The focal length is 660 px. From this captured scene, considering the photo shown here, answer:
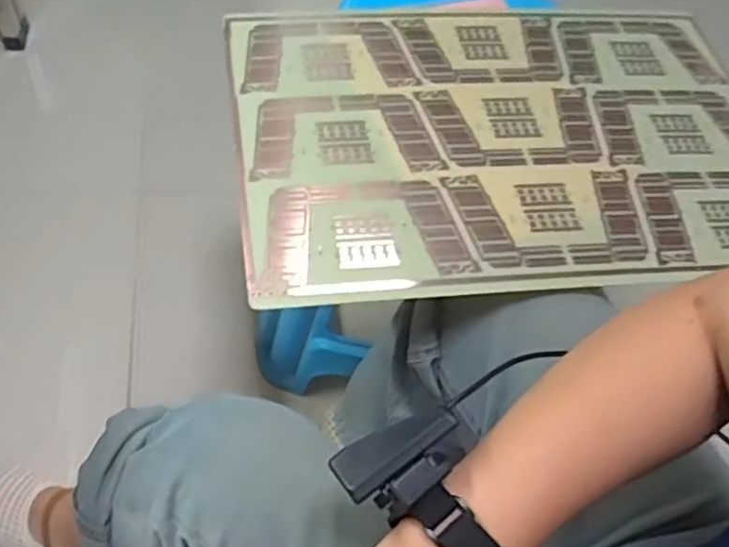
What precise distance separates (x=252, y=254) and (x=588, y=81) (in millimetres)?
387

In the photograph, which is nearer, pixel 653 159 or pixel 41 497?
pixel 653 159

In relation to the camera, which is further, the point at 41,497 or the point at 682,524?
the point at 41,497

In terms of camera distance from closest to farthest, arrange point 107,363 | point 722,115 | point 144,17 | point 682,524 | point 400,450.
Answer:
point 400,450
point 682,524
point 722,115
point 107,363
point 144,17

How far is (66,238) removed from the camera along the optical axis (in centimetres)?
137.6

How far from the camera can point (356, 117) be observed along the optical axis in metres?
0.598

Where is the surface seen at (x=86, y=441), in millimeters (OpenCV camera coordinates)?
(-649, 394, 1484)

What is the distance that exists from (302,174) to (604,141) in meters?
0.281

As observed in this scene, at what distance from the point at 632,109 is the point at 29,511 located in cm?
77.0

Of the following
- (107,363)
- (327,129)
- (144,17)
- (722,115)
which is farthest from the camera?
(144,17)

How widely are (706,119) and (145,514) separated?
0.617m

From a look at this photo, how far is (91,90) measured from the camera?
1.480 m

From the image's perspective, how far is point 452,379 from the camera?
1.959 feet

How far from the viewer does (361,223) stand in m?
0.535

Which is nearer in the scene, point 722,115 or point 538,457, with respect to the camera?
point 538,457

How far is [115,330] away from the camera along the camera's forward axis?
1.487 metres

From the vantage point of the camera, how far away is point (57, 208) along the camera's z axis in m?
1.347

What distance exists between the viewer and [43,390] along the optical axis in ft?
4.658

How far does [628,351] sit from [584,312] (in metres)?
0.194

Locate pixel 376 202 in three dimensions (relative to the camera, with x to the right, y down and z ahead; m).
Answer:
(0.009, -0.059, 0.549)

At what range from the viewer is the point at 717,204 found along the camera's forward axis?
2.043 ft

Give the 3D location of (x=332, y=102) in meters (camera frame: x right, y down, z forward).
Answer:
(-0.031, -0.158, 0.608)

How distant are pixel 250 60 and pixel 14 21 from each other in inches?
29.95
